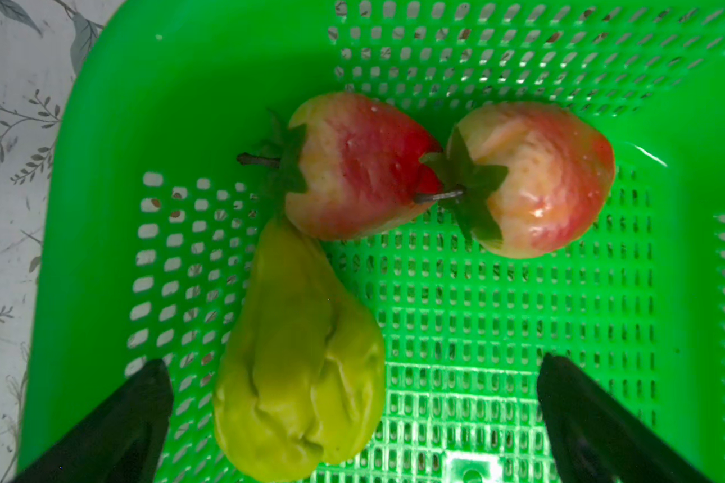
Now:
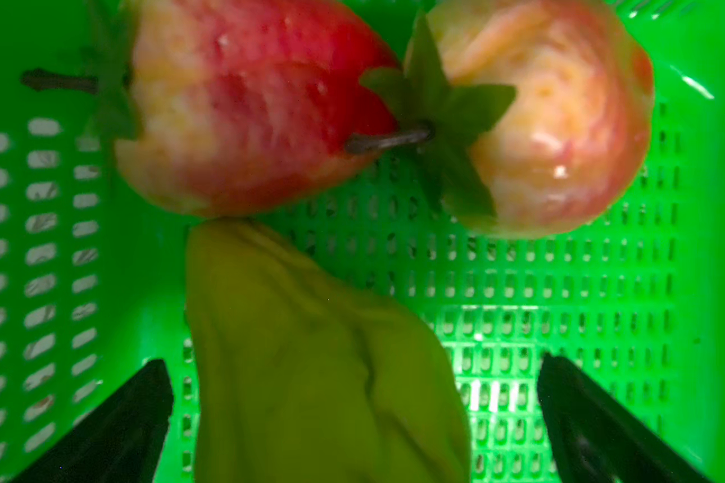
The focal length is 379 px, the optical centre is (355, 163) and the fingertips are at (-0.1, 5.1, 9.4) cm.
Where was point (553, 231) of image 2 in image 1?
[539, 251]
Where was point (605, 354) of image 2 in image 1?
[603, 358]
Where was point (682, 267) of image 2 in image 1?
[659, 291]
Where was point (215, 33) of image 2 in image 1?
[345, 138]
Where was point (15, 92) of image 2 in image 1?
[228, 166]
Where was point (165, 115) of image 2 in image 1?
[319, 180]
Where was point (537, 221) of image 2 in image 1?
[528, 243]
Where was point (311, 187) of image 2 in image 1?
[391, 223]
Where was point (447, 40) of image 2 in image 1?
[471, 140]
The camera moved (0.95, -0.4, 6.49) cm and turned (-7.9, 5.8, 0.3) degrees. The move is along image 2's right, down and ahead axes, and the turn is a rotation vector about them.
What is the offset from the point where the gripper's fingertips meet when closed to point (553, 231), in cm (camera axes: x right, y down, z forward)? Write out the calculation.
In image 1: (539, 251)
Lens distortion: small
With the camera's turn undone = (539, 251) rotated by (7.9, -5.8, -0.3) degrees = (491, 194)
Shift in x = 491 - 553 = -62 px
Pixels from centre = 491 - 355 = 136 px
Depth = (focal length * move right - pixels from centre * move ahead) / shift = (379 * 0.95 - 136 * 6.49) / (-62) = (360.05 - 882.64) / (-62) = -522.59 / (-62) = 8.4 cm
Right of the camera = (x - centre x) * depth / focal length = (553 - 355) * 8.4 / 379 = 4.4 cm
Down from the camera = (y - centre y) * depth / focal length = (231 - 163) * 8.4 / 379 = 1.5 cm
From the fingertips = (right, down, depth) - fingertips = (4.4, 1.5, 8.4) - (-0.1, 5.1, 9.4) = (4.5, -3.6, -1.0) cm
Would closing now pinch that exact spot? no
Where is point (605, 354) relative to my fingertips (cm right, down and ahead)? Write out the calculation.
In image 1: (603, 358)
Lens distortion: small
With the camera's turn undone = (603, 358) rotated by (7.9, -5.8, -0.3) degrees = (540, 286)
Shift in y = 286 - 354 = -68 px
Pixels from centre = 286 - 163 = 123 px
Depth = (focal length * move down - pixels from centre * move ahead) / shift = (379 * (-0.4) - 123 * 6.49) / (-68) = (-151.6 - 798.27) / (-68) = -949.87 / (-68) = 14.0 cm
Right of the camera: about 9.3 cm
Down from the camera: about 6.6 cm
From the fingertips = (right, down, depth) - fingertips = (9.3, 6.6, 14.0) - (-0.1, 5.1, 9.4) = (9.4, 1.5, 4.6) cm
Would closing now pinch that exact spot? no
